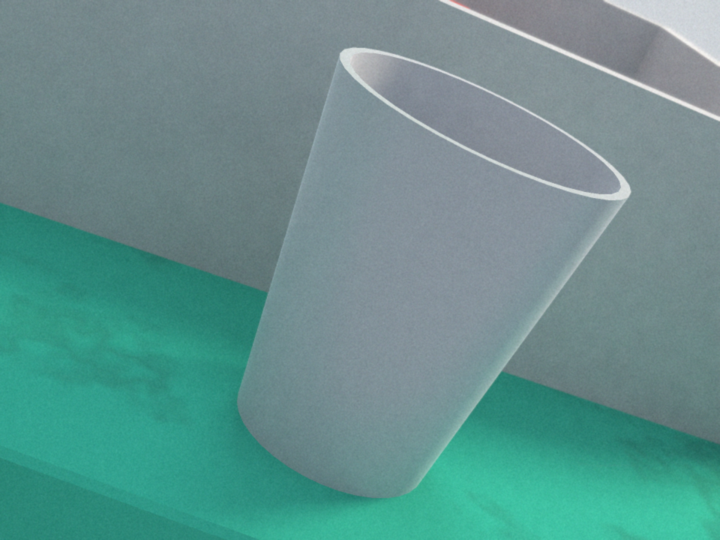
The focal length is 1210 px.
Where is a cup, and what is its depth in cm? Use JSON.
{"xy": [412, 269], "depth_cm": 30.4}
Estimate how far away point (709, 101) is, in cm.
64.1
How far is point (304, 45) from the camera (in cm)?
40.1
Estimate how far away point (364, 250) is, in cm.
30.8
